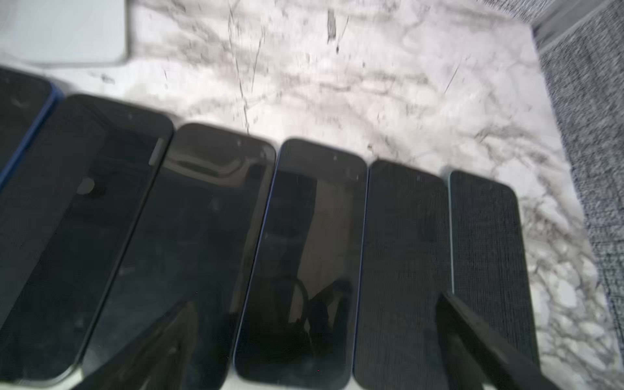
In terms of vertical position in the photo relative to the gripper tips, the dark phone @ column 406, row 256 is further up.
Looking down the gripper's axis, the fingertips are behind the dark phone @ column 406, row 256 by 5.8 cm.
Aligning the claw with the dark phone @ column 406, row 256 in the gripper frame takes 7.7 cm right and 2.6 cm down.
